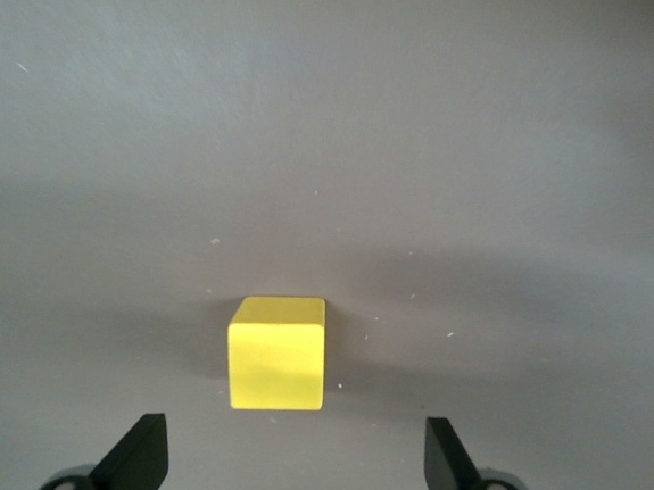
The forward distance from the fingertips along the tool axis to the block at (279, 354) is 73 mm.
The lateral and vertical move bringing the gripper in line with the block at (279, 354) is 15 mm left and 5 mm up.
